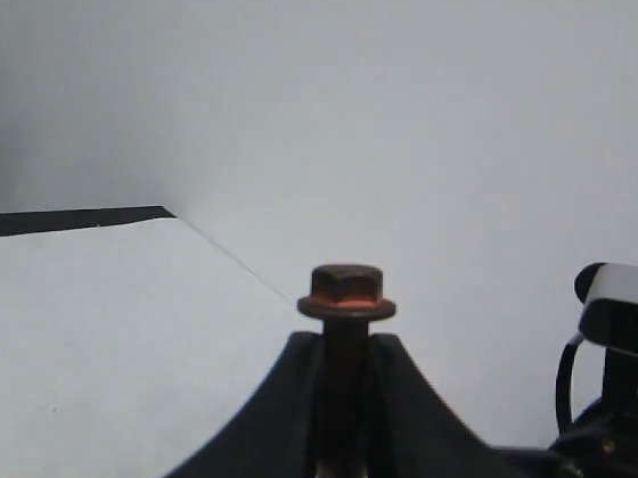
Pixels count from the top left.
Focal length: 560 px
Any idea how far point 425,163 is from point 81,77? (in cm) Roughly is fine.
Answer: It's about 53 cm.
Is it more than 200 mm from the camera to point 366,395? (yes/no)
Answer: No.
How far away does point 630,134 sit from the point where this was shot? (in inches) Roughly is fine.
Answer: It's about 20 in away.
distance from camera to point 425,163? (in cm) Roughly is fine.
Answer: Roughly 62 cm from the viewpoint.
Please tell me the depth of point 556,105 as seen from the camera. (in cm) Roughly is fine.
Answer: About 53 cm from the camera.
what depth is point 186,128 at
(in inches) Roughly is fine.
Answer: The camera is 30 in from point 186,128.
